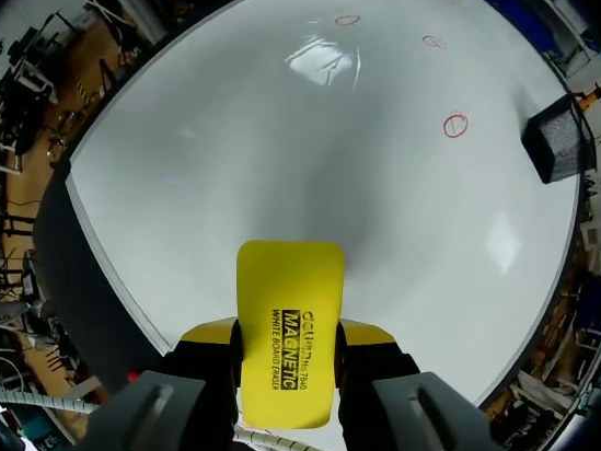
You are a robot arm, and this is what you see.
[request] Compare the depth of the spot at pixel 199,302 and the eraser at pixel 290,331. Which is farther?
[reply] the spot at pixel 199,302
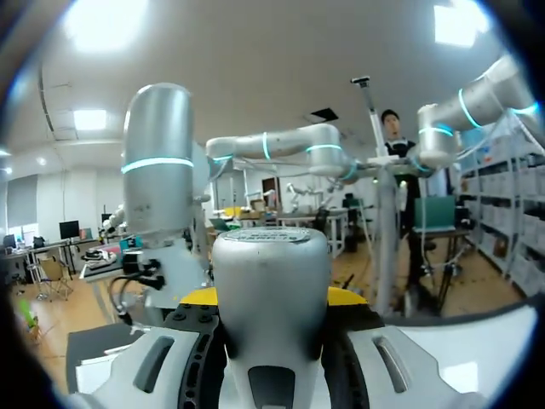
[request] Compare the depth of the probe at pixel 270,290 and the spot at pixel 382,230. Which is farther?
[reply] the spot at pixel 382,230
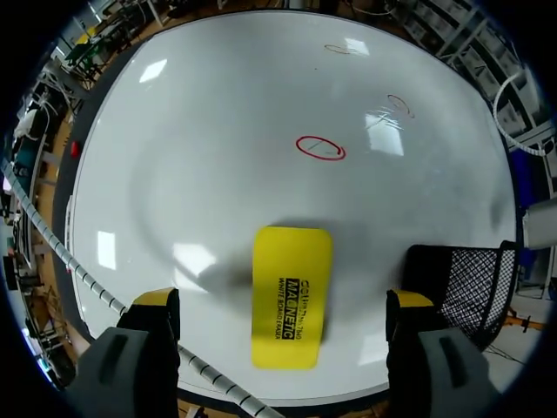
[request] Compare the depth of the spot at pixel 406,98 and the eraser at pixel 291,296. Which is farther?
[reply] the spot at pixel 406,98
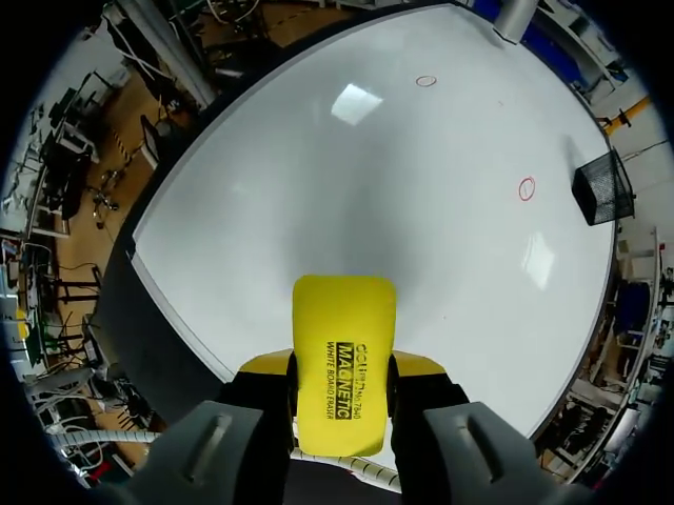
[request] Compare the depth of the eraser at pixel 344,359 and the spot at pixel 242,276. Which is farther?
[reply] the spot at pixel 242,276
